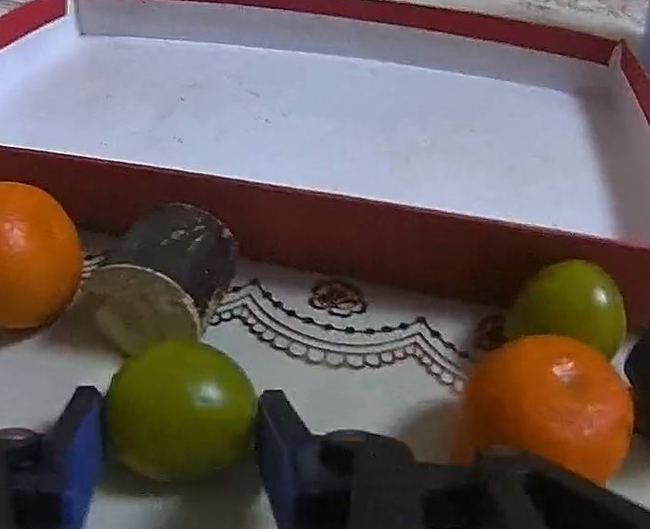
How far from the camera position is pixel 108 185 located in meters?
0.213

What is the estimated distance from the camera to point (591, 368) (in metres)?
0.158

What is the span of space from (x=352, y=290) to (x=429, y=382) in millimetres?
43

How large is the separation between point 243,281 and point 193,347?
0.267ft

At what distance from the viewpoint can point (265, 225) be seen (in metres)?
0.212

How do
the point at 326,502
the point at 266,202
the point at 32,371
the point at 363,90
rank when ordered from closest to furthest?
the point at 326,502 < the point at 32,371 < the point at 266,202 < the point at 363,90

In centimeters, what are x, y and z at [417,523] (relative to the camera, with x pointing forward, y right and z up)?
(7.7, 1.2, -3.0)

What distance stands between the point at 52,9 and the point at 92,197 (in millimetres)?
203

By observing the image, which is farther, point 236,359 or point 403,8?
point 403,8

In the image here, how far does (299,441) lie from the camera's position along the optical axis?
0.114 m

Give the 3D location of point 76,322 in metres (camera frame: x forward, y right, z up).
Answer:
(0.201, -0.074, -0.018)

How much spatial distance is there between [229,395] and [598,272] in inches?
4.36

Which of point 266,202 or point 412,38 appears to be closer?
point 266,202

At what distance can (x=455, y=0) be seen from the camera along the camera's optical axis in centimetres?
49.4

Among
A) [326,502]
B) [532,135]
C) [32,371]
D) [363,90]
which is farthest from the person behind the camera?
[363,90]

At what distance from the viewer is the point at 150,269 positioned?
17.4 centimetres

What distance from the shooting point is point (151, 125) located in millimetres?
300

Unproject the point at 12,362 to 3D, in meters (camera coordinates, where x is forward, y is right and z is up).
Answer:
(0.186, -0.088, -0.029)

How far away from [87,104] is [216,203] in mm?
145

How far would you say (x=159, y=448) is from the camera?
132mm

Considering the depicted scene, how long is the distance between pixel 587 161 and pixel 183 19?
0.757ft

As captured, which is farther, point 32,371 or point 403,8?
point 403,8

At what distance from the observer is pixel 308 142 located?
0.295 meters
